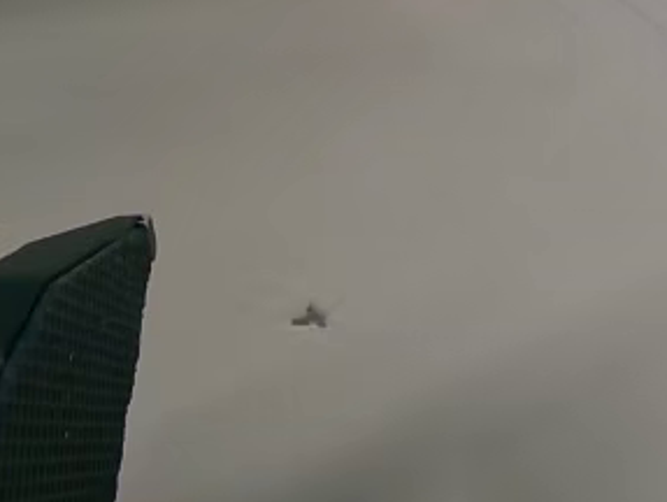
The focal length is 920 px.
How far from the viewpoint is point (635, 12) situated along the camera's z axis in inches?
13.79

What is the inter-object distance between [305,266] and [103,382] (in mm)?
147

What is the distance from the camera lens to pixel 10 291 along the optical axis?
7.8cm

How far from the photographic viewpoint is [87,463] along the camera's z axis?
84 mm

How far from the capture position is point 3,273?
8.2cm

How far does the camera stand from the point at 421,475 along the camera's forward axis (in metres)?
0.197

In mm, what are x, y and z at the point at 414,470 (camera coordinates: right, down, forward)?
(17, 45, 197)

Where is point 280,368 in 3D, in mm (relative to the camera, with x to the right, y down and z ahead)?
(-12, 26, 210)

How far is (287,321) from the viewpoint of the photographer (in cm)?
22.1

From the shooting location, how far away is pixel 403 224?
25.0 centimetres

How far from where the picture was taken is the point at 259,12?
0.300 m

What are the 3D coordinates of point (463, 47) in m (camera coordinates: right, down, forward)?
(0.045, -0.071, 0.313)

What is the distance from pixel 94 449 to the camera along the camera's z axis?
3.37 inches
